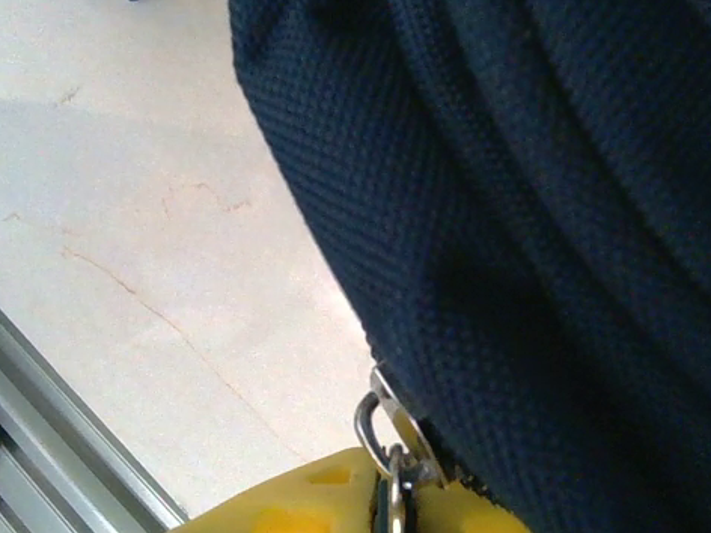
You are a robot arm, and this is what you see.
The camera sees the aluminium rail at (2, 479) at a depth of 26.5 centimeters.
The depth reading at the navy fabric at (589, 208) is 5.8 centimeters.
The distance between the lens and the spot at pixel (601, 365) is 5.9 centimeters.
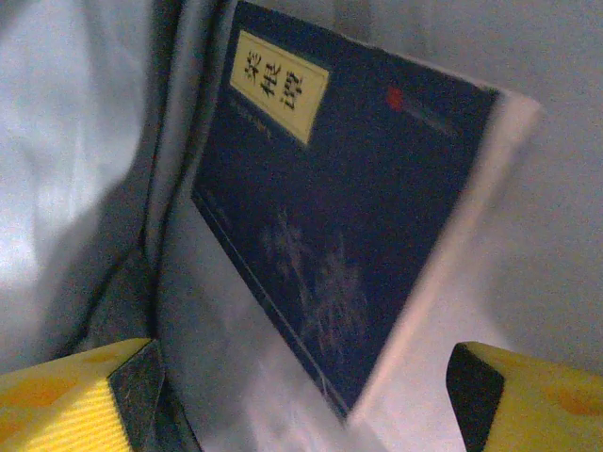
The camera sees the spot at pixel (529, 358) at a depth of 7.9 centimeters.
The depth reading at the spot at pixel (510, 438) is 6.8 centimeters.
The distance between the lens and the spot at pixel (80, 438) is 6.3 centimeters.
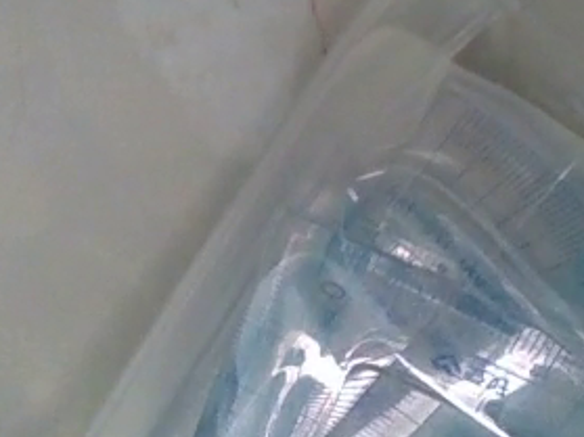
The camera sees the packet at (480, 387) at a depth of 11.7 centimeters.
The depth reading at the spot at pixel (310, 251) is 12.1 centimeters.
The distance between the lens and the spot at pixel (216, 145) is 12.1 centimeters.
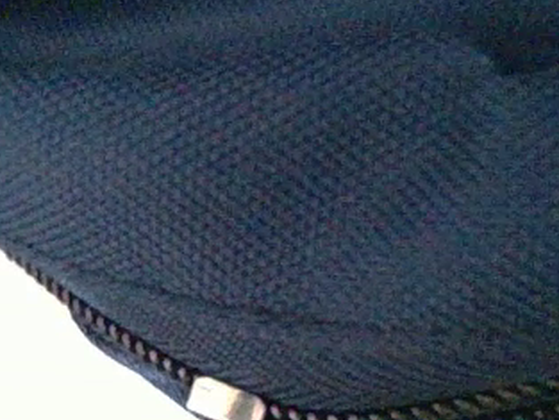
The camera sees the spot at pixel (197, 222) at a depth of 7.7 centimeters.
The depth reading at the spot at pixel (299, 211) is 7.6 centimeters.
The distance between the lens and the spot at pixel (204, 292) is 7.7 centimeters.
